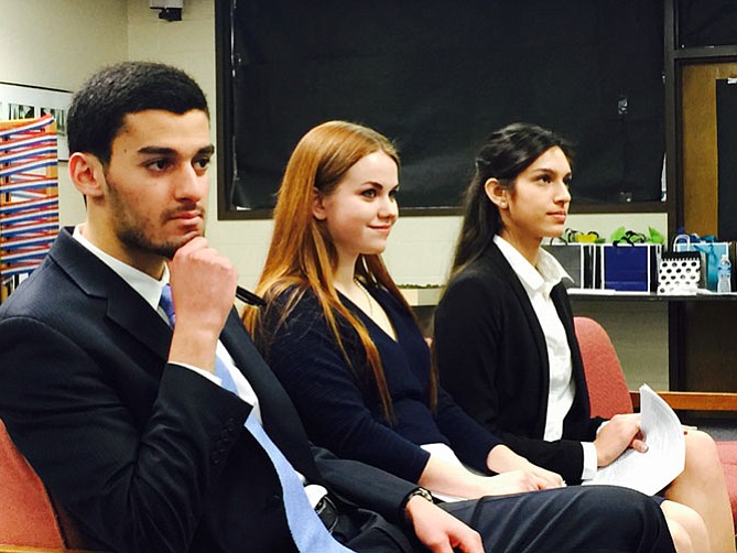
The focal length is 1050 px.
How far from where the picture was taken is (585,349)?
280cm

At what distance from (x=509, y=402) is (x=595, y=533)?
649 millimetres

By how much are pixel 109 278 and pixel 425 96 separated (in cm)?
441

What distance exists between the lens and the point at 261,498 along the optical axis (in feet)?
4.79

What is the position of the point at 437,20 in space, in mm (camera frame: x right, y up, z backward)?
(375, 1385, -5696)

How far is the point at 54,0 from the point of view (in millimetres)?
5808

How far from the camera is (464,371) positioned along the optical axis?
225cm

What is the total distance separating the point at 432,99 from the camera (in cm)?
569

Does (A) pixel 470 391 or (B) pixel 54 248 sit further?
(A) pixel 470 391

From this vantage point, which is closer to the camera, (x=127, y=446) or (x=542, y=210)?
(x=127, y=446)

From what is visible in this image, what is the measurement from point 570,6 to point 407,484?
4.27 metres

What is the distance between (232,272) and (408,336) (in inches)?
30.1

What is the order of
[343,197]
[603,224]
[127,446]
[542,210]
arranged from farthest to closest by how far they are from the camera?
[603,224], [542,210], [343,197], [127,446]

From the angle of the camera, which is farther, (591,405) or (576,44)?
(576,44)

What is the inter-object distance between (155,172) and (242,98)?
15.3 feet

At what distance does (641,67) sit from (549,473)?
3.84 m

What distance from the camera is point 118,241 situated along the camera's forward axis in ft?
4.84

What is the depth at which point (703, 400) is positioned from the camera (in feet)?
9.50

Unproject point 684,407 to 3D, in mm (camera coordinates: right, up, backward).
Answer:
(867, -358, -2887)

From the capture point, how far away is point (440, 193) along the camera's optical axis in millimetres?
5738

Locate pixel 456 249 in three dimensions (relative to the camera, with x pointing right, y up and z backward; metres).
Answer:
(0.21, 0.06, -2.52)

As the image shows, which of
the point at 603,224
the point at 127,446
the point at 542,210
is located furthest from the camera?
the point at 603,224

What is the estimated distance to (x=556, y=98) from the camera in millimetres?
5497
